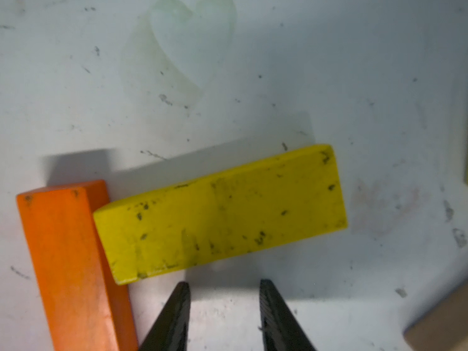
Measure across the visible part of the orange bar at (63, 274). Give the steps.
True span ≈ 3.0 cm
Endpoints: (36, 280), (108, 265)
Span in pixels = √((108 − 36)² + (280 − 265)²) = 74 px
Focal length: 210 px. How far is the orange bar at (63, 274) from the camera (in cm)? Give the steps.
Distance = focal length × true span ÷ span in pixels = 210 × 3.0 ÷ 74 = 8.5 cm
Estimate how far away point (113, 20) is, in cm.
8.5
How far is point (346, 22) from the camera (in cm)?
8.1
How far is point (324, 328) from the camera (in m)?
0.10
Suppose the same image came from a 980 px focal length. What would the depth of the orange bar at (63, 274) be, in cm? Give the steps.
Distance = focal length × true span ÷ span in pixels = 980 × 3.0 ÷ 74 = 39.7 cm
